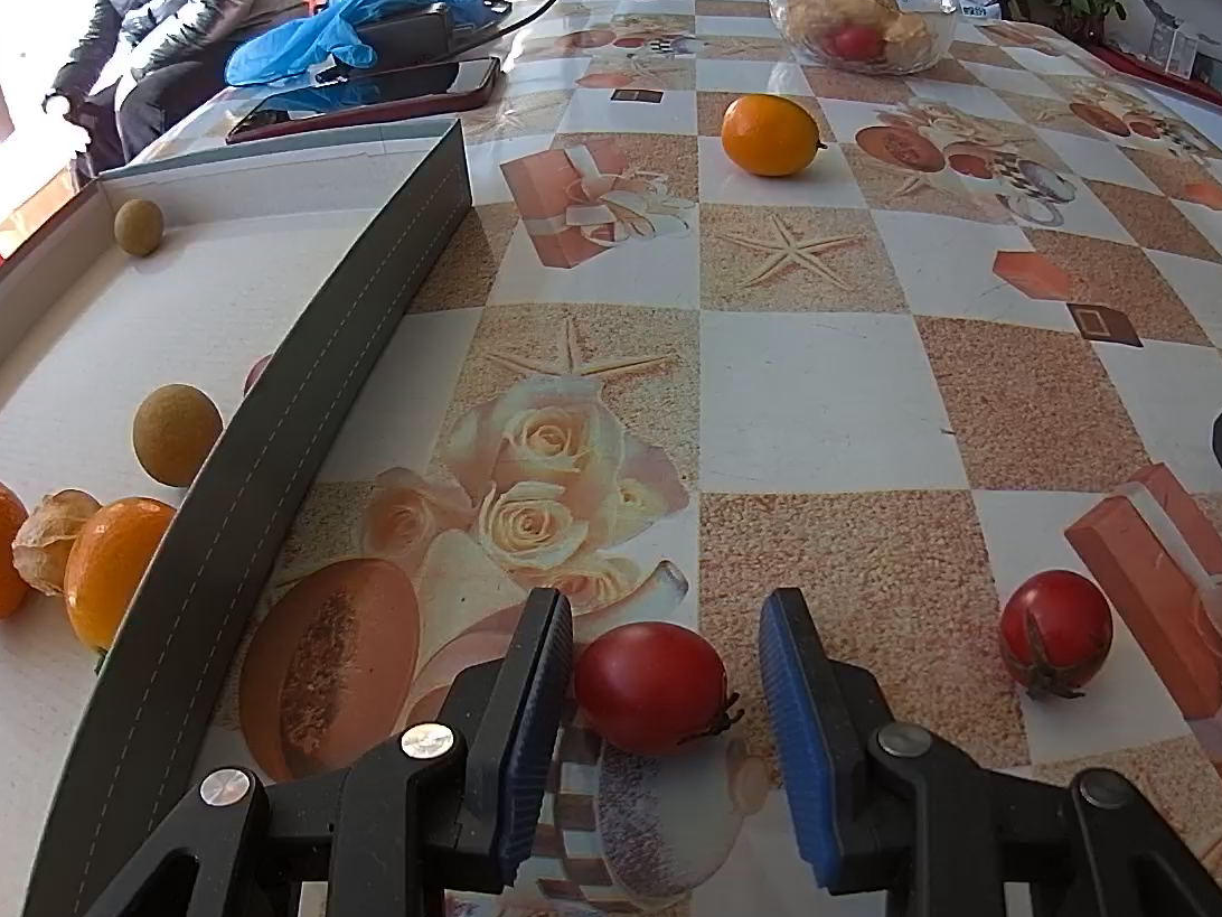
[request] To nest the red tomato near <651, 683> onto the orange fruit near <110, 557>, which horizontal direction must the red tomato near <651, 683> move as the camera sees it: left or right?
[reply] Left
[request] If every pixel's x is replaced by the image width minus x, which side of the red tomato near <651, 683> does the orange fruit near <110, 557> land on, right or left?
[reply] Right
